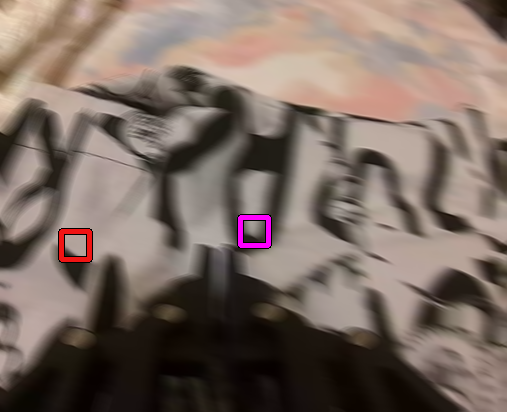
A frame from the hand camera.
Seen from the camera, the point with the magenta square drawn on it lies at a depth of 13.9 cm.
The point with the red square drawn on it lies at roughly 12.5 cm from the camera.
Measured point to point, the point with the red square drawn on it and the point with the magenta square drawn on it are 8.6 cm apart.
